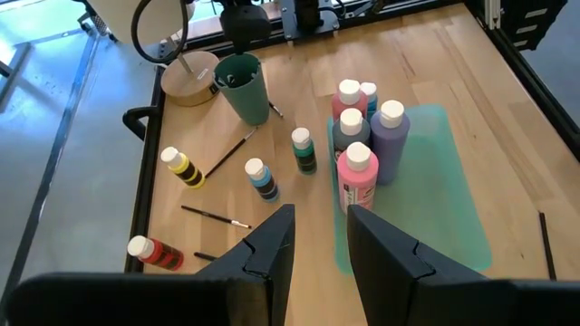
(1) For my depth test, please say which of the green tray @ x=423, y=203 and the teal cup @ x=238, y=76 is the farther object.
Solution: the teal cup
